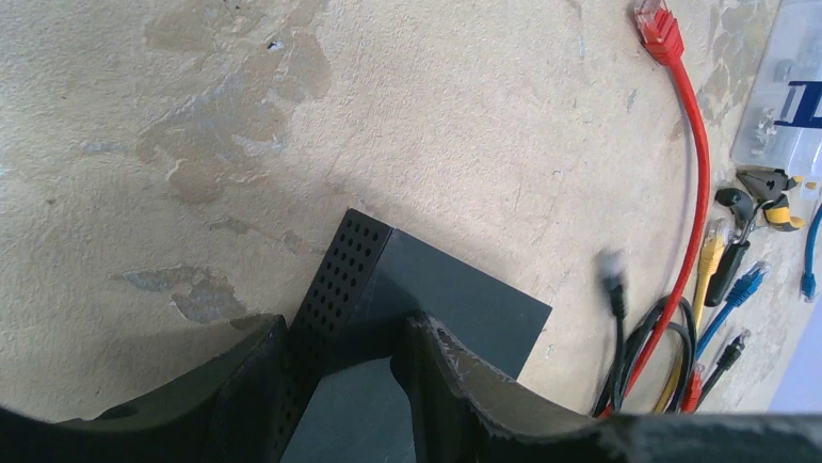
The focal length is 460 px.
<question>In this image, is the yellow plug at pixel 716,232 less than 0.5 m from the tips of the fingers?
[1] No
[2] Yes</question>
<answer>[2] Yes</answer>
<question>What distance along the pointing axis separates the jaws from the red plug at pixel 657,24?
[1] 0.131 m
[2] 0.622 m
[3] 0.060 m
[4] 0.285 m</question>
<answer>[1] 0.131 m</answer>
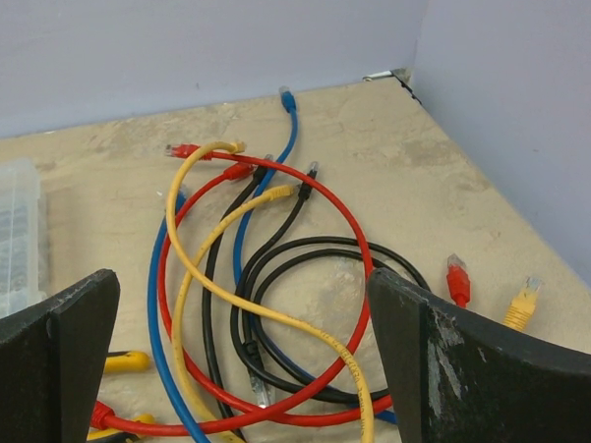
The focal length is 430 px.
<question>In this image, is the yellow plug at pixel 524,303 less than 0.1 m from the tips of the fingers?
[1] Yes
[2] No</question>
<answer>[2] No</answer>
<question>What distance along the pointing axis separates the jaws from the red plug at pixel 457,273?
[1] 0.094 m
[2] 0.055 m</question>
<answer>[1] 0.094 m</answer>
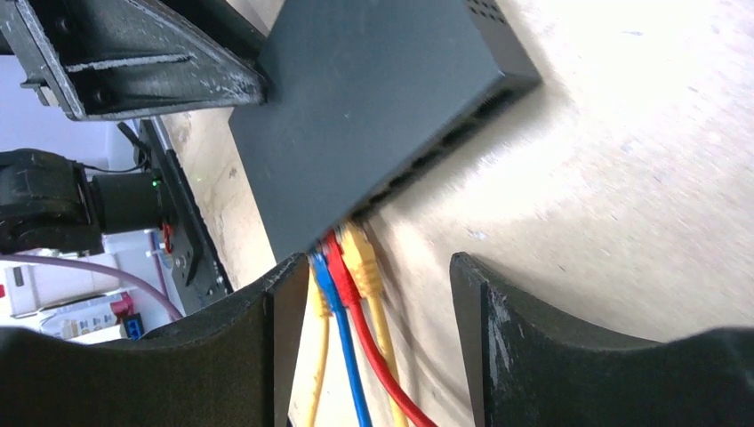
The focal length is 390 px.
<question>In this image, is the red plug at pixel 336,266 less than 0.09 m from the tips of the fingers?
[1] Yes
[2] No</question>
<answer>[1] Yes</answer>
